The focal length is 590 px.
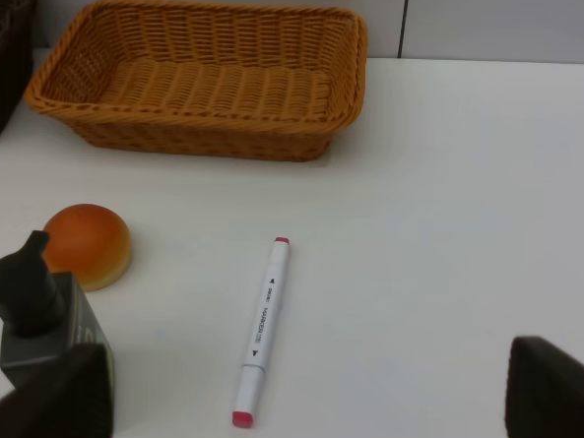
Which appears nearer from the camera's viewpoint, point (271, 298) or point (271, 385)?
point (271, 385)

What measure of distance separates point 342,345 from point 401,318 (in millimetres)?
50

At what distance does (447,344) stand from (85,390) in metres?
0.363

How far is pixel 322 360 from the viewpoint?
0.418m

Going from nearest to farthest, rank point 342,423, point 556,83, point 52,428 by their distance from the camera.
point 52,428 → point 342,423 → point 556,83

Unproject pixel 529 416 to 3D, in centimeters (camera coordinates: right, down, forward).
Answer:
(4.0, 3.3, 10.0)

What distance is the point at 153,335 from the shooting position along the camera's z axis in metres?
0.435

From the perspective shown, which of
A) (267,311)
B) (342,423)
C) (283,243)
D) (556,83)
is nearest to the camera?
(342,423)

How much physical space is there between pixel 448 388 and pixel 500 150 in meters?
0.256

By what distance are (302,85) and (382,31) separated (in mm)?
106

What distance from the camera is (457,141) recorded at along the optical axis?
572 mm

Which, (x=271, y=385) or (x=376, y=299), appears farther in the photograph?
(x=376, y=299)

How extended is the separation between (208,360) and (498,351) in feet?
0.671

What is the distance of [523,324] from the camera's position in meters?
0.435

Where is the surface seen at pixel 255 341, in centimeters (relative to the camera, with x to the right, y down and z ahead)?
(-2.6, 8.6, 41.6)

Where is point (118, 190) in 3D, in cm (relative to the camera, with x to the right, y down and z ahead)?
(-15.6, -2.6, 53.7)

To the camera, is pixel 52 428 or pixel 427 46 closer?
pixel 52 428

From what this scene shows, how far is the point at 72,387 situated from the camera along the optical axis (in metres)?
0.094

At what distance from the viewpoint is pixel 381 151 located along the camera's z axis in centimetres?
56.5

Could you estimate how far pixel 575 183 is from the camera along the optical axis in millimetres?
530

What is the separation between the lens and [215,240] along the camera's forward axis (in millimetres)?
494

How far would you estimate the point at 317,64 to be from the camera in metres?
0.646

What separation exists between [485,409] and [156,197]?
318 millimetres
